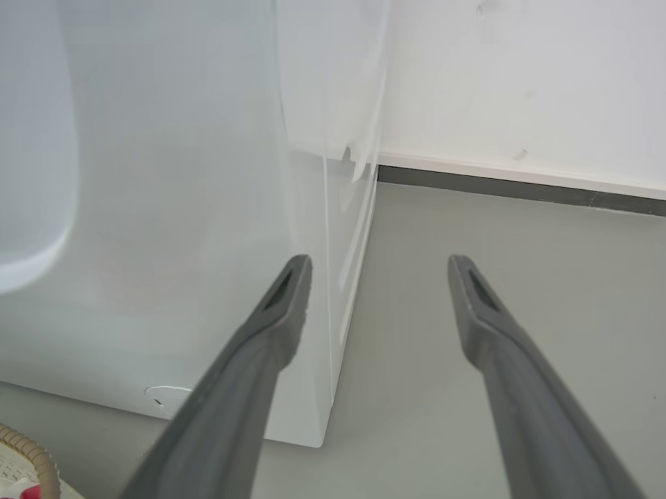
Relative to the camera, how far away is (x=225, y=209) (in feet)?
0.53

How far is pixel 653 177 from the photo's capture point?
63.7 centimetres

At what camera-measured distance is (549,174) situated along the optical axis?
0.69m

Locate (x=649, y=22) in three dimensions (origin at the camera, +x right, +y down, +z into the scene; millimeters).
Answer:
(523, -381, 486)

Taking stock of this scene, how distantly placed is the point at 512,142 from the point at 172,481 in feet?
2.57

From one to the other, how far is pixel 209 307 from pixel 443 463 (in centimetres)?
33.2

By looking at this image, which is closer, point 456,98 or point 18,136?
point 18,136

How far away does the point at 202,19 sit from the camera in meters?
0.11

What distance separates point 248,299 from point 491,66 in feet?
2.11

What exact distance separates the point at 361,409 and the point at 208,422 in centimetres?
41.1

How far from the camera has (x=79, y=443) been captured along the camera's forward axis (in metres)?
0.42

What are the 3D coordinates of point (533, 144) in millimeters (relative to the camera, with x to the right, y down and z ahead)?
(417, -221, 666)

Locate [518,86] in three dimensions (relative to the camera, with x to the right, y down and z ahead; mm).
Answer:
(353, -312, 609)

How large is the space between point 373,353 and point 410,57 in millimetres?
545

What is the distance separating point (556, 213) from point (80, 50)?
825mm

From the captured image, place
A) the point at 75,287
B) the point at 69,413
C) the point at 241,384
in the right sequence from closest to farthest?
the point at 241,384 < the point at 75,287 < the point at 69,413

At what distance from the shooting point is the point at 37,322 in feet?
0.94

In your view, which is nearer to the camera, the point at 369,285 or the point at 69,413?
the point at 69,413

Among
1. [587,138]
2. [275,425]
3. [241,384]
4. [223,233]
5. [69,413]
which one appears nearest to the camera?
[241,384]

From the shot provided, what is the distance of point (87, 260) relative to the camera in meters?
0.21

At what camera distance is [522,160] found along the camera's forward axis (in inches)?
27.27

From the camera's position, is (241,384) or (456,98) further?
(456,98)

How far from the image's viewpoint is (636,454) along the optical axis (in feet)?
1.18
